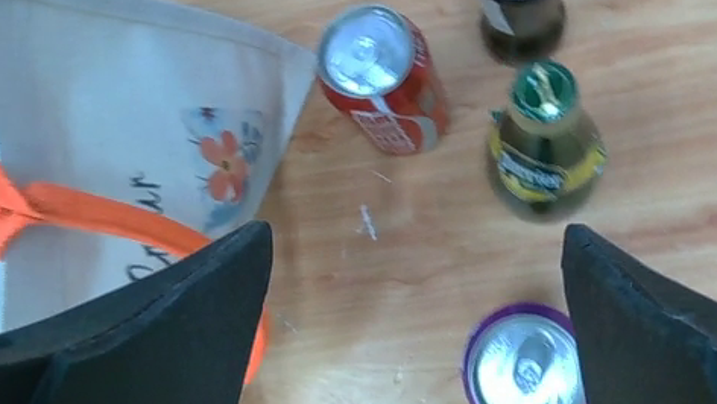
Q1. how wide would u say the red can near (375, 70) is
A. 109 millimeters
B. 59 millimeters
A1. B.

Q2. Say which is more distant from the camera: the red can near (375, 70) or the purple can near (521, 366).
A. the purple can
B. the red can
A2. B.

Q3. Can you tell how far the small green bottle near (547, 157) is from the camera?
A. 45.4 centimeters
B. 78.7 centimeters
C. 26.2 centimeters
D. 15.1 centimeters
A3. C.

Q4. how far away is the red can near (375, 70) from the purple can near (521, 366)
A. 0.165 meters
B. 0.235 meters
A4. A.

